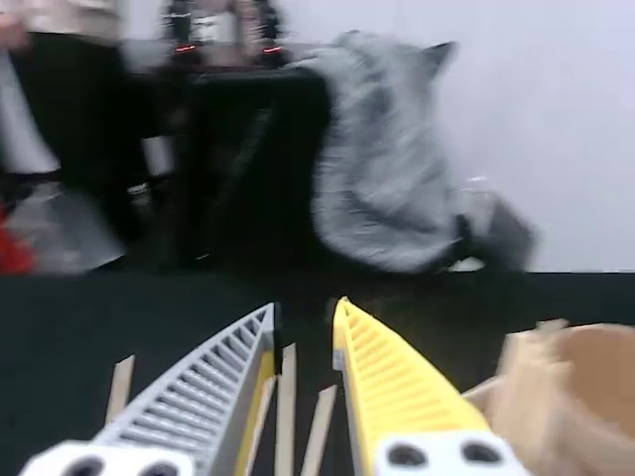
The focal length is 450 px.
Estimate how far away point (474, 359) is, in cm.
43.5
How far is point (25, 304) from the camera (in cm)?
48.3
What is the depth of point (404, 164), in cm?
50.7
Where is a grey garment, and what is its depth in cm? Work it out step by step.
Pixel: (382, 210)
Edge pixels: (368, 34), (380, 269)
Size in the image = sqrt((380 - 368)**2 + (269 - 34)**2) = 235 px
True size ~ 27.2 cm
Distance = focal length * true size / size in the image = 450 * 27.2 / 235 = 52.1 cm
